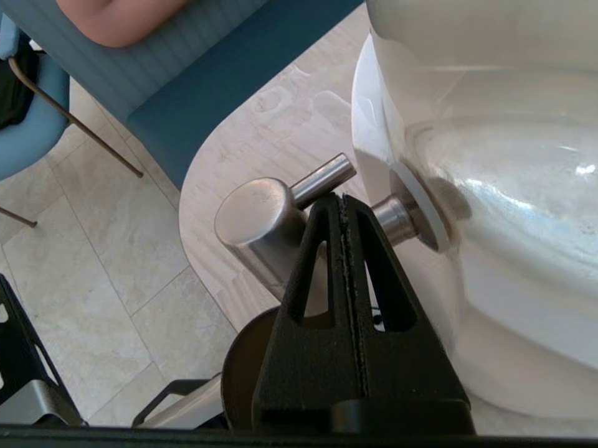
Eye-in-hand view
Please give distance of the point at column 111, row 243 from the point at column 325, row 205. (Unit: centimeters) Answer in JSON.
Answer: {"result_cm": 157.6}
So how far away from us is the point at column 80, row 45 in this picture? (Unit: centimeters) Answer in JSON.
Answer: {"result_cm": 92.7}
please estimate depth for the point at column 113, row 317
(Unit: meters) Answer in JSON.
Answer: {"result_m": 1.371}
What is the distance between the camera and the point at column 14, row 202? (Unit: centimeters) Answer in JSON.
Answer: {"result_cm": 183.1}
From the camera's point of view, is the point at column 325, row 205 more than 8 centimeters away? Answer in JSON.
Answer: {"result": true}
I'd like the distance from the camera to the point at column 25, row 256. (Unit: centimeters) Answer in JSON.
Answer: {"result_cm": 164.9}
